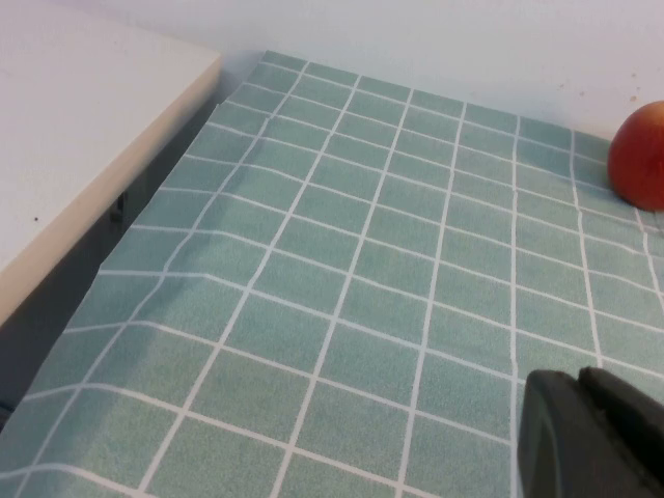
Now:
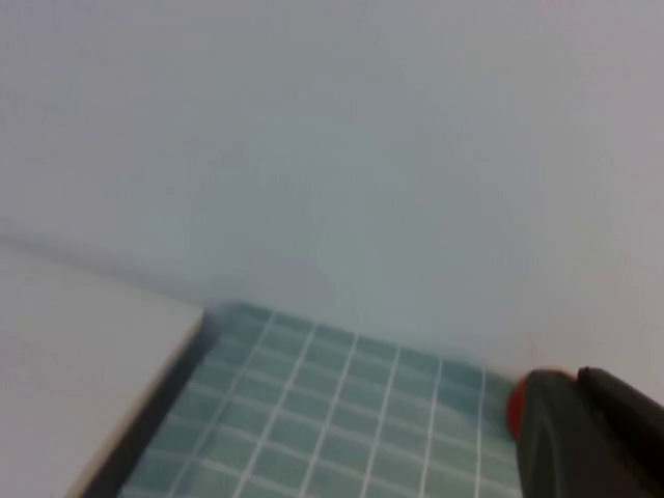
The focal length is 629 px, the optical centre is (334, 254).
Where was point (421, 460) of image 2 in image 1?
[509, 211]
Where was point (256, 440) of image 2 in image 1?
[302, 181]
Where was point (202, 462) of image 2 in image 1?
[234, 197]
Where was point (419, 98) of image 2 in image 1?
out of view
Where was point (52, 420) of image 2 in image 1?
[28, 133]
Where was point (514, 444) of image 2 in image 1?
[619, 200]
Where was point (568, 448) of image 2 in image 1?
on the gripper
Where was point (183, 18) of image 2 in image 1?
out of view
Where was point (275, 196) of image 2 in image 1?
out of view
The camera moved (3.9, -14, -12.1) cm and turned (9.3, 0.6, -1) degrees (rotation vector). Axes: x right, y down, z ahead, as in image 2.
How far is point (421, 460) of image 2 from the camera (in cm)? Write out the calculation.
Match in image 1: (509, 211)
Lens distortion: small
Without the rotation = (509, 211) rotated by (-9.3, -0.6, 1) degrees = (502, 316)
Disparity in y = 316 - 460 = -144 px
Pixels from centre = 316 - 254 = 62 px
Depth = (focal length × move down - pixels from centre × move ahead) / disparity = (629 × (-14) - 62 × (-12.1)) / (-144) = (-8806 - (-750.2)) / (-144) = -8055.8 / (-144) = 55.9 cm
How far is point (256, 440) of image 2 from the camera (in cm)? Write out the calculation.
Match in image 1: (302, 181)
Lens distortion: small
Without the rotation = (302, 181) rotated by (-9.3, -0.6, 1) degrees = (296, 283)
Disparity in y = 283 - 440 = -157 px
Pixels from centre = 283 - 254 = 29 px
Depth = (focal length × move down - pixels from centre × move ahead) / disparity = (629 × (-14) - 29 × (-12.1)) / (-157) = (-8806 - (-350.9)) / (-157) = -8455.1 / (-157) = 53.9 cm
